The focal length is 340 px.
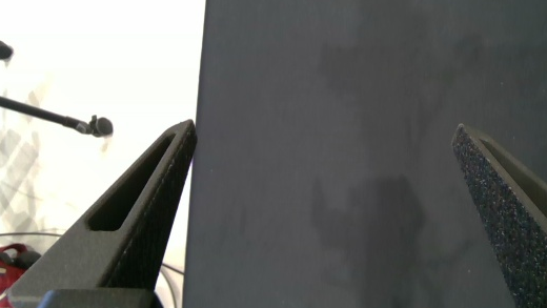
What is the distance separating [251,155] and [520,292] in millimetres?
385

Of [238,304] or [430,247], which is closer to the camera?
[430,247]

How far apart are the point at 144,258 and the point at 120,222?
0.01 metres

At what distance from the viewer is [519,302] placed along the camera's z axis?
84 millimetres

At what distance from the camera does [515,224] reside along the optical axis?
0.09 metres

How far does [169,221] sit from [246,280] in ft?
1.24

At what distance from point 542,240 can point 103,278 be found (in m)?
0.10

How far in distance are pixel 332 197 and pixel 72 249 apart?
0.37 metres

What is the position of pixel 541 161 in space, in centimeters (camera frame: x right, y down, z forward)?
(29.2, 0.8, 35.1)

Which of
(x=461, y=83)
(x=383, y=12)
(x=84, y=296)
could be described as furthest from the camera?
(x=383, y=12)

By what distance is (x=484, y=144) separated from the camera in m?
0.10

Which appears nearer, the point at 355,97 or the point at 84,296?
the point at 84,296

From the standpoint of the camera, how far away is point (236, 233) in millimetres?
458

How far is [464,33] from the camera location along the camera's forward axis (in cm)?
37.9

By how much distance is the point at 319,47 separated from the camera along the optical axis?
0.43 metres

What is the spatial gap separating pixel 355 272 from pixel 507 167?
0.34 meters

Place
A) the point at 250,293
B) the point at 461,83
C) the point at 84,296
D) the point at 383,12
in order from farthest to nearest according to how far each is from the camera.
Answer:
the point at 250,293, the point at 383,12, the point at 461,83, the point at 84,296

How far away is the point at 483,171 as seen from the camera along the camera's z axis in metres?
0.10

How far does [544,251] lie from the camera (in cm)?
7.4

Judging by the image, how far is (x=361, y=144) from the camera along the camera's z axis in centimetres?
41.3

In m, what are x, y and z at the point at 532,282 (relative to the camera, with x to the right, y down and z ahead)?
(0.062, 0.031, 0.078)

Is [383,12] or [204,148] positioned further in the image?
[204,148]

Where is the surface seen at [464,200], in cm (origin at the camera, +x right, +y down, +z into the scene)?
(21.7, 5.3, 37.4)
